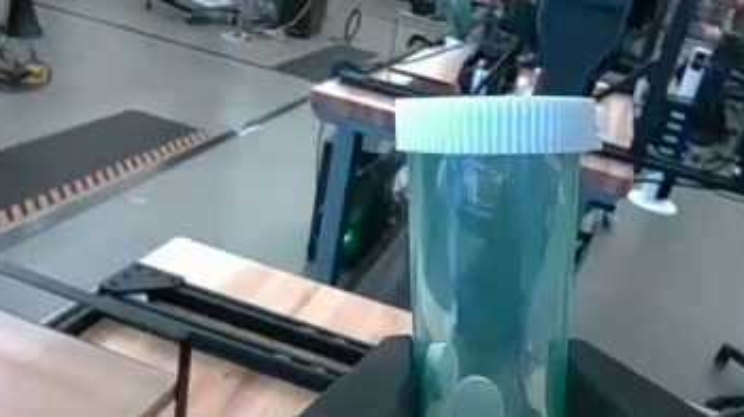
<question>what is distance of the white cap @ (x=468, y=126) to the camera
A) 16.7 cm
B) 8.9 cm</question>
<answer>B)</answer>
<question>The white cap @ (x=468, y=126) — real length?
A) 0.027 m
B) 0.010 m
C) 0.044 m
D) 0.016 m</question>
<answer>A)</answer>
